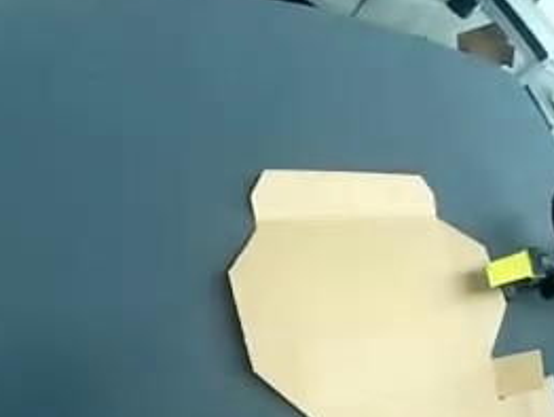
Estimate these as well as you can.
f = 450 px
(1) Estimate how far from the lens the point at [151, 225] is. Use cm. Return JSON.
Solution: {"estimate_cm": 28.1}
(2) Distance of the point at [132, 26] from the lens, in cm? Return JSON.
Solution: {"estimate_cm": 37.3}
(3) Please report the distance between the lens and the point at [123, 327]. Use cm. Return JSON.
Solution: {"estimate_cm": 24.1}
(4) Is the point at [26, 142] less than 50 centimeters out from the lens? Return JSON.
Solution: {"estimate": true}
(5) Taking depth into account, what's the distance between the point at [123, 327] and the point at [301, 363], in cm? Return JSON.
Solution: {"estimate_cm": 11.4}
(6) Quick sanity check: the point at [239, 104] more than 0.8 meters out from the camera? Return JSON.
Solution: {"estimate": false}
